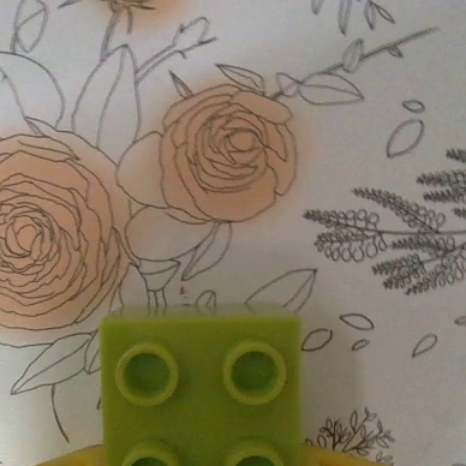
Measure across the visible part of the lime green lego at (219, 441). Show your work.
Physical span ≈ 3.1 cm
Endpoints: (105, 444), (301, 440)
Span in the image = √((301 - 105)² + (444 - 440)²) = 196 px
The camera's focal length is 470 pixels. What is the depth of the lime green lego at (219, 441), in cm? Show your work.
Distance from the camera = focal length · physical span / span in the image = 470 · 3.1 / 196 = 7.4 cm
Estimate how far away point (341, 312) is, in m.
0.09
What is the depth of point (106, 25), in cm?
8.8
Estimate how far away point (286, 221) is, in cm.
9.0
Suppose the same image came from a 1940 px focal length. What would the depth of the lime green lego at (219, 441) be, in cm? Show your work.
Distance from the camera = focal length · physical span / span in the image = 1940 · 3.1 / 196 = 30.7 cm
